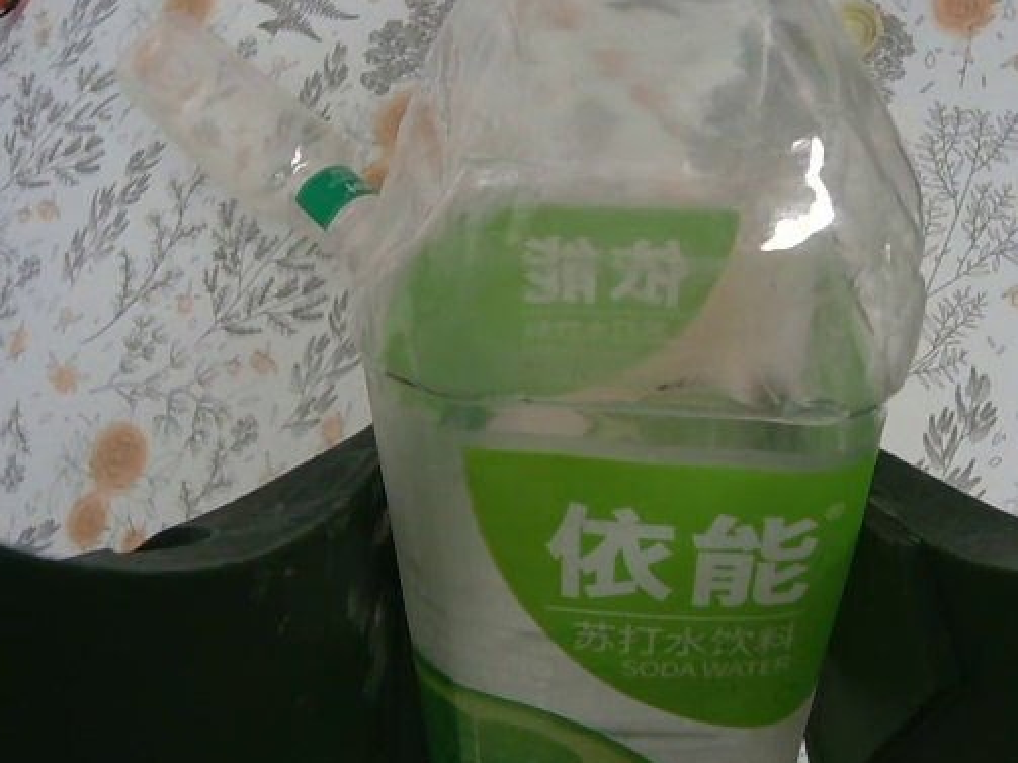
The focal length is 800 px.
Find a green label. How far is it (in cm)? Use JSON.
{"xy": [689, 581], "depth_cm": 7.7}
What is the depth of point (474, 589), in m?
0.082
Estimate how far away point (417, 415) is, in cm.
7.5
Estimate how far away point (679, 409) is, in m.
0.070
